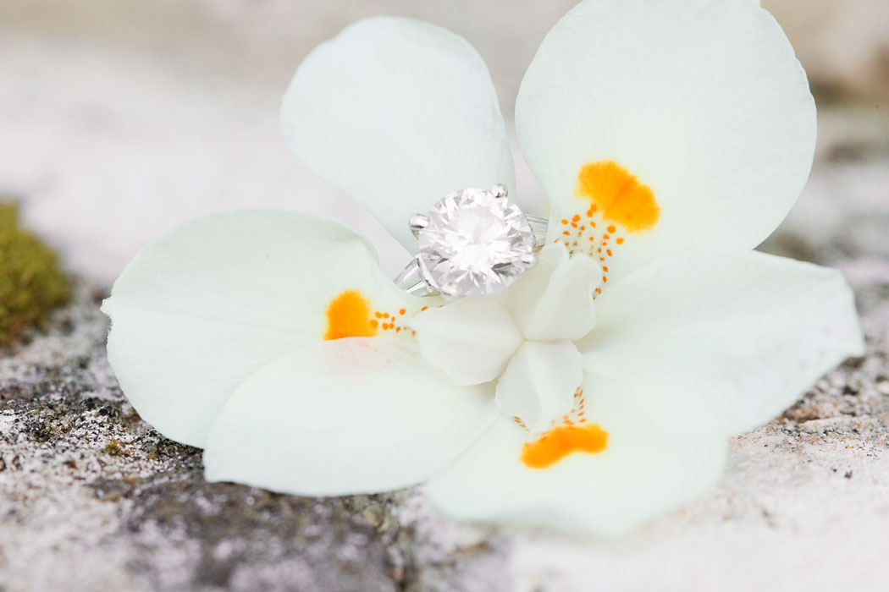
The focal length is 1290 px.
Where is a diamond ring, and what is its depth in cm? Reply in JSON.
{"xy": [472, 245], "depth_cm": 9.9}
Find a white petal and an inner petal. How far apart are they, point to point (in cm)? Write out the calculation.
White petal: pixel (230, 309), depth ≈ 10.2 cm
Inner petal: pixel (540, 383), depth ≈ 9.7 cm
Gap across the image ≈ 2.5 cm
Depth gap = 10.2 − 9.7 = 0.5 cm
Total distance = √(gap across the image² + depth gap²) = √(2.5² + 0.5²) = 2.5 cm
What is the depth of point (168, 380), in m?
0.101
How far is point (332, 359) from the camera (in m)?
0.101
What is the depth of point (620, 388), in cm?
9.9
